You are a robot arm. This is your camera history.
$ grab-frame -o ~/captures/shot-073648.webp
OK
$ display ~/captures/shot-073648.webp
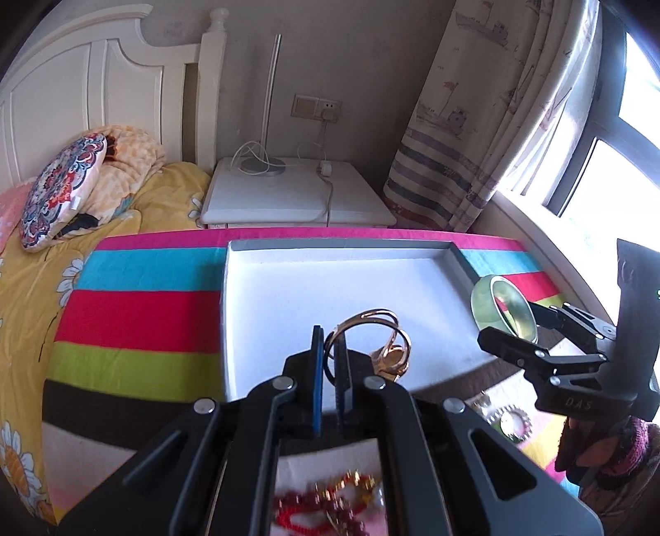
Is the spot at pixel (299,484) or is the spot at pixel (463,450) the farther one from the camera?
spot at pixel (299,484)
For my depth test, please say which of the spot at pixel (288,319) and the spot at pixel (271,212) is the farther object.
spot at pixel (271,212)
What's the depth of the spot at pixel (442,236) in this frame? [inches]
15.8
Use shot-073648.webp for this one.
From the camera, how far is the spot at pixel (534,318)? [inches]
6.8
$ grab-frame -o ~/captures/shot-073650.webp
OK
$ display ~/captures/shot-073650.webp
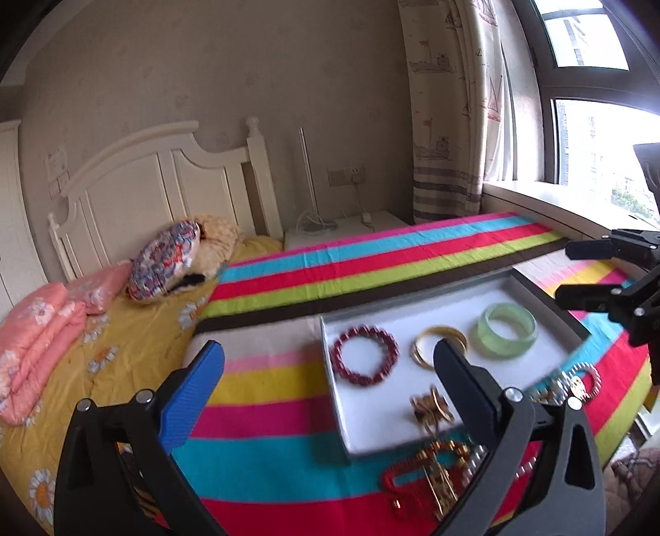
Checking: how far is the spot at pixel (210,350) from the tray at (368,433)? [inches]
6.4
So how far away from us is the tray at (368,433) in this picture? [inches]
7.4
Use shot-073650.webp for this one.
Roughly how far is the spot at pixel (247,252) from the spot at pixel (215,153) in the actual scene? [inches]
19.2
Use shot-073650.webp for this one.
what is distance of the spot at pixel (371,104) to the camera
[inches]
39.9
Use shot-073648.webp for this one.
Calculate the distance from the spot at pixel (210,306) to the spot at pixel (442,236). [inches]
14.4
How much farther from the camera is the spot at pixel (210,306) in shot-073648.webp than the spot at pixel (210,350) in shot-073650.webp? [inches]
4.9
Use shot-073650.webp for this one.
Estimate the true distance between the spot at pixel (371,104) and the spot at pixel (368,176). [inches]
14.5
